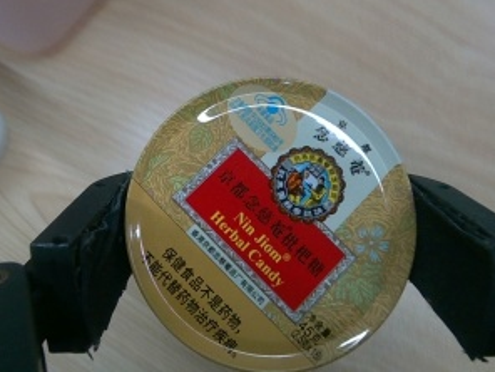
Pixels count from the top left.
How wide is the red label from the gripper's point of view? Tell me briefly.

Best guess: 0.013 meters.

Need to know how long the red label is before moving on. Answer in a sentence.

It's about 0.033 meters long.

